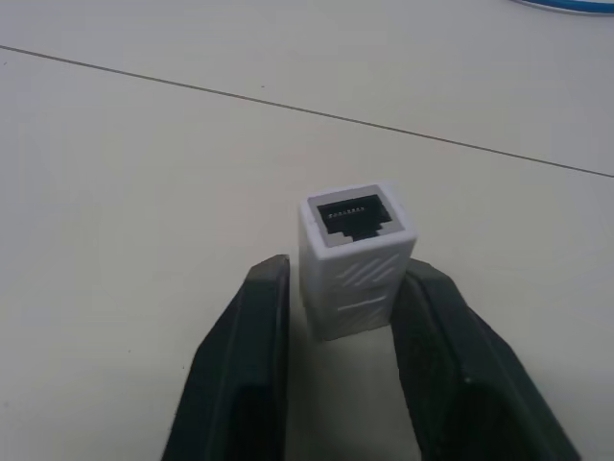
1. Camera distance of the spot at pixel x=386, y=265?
approx. 0.076 m
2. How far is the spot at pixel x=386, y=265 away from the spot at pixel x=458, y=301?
approx. 0.015 m
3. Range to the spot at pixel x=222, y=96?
approx. 0.158 m
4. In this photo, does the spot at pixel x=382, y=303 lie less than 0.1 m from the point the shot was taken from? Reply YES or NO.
YES
